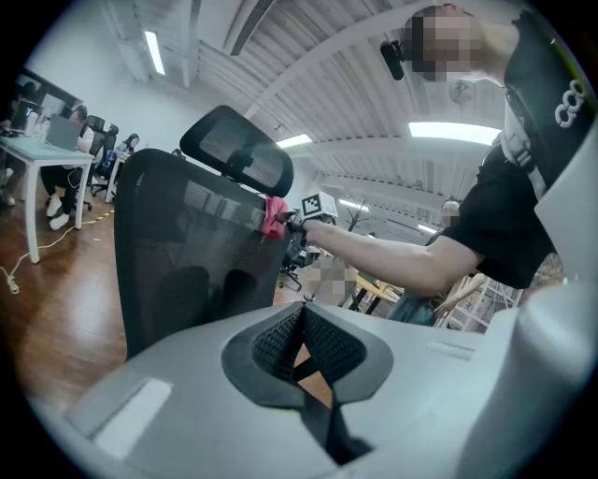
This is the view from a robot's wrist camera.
Say whether the point at (319, 140) sits closer to the lens than the point at (378, 161) does. Reply YES or NO. NO.
Say whether the point at (386, 168) sits closer to the lens than the point at (296, 146) does. Reply YES or NO. YES.
Say whether the point at (280, 142) sits closer to the lens than the point at (361, 132) does. Reply YES or NO. NO.
